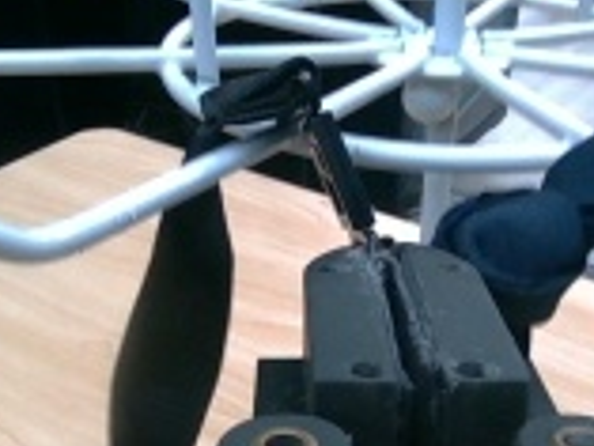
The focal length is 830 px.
1. What's the range from the camera to pixel 293,342? Roughly is fine.
40 cm.
2. Tell me the distance from the viewpoint to pixel 421,66. Roughly is fine.
15 cm.
3. At what distance from the camera does pixel 115,300 appear? Roughly is fine.
43 cm.
4. Pixel 262,296 or pixel 28,160: which one is nearer the camera?
Pixel 262,296.
5. How much distance separates the camera from pixel 573,406? Roughly is fine.
35 cm.
6. the depth at pixel 512,417? Roughly is fine.
8 cm.
